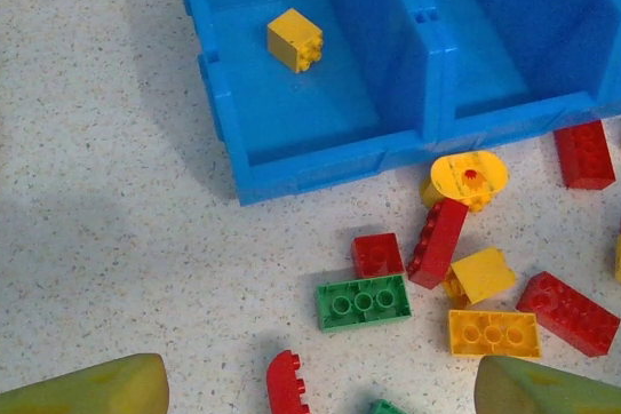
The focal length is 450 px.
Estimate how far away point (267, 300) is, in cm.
33.2
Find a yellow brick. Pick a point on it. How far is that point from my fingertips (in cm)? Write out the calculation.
Where the fingertips would meet: pixel (319, 379), depth ~ 9.3 cm
Yellow brick: pixel (294, 38), depth ~ 39.0 cm
Forward = object depth - fingertip depth = 39.0 - 9.3 = 29.7 cm
Right of the fingertips ~ -1.8 cm
Down from the fingertips ~ -19.0 cm
Total distance = sqrt(forward**2 + right**2 + down**2) = sqrt(29.7**2 + (-1.8)**2 + (-19.0)**2) = 35.3 cm
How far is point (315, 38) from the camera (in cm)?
39.1
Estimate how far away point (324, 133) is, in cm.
39.0
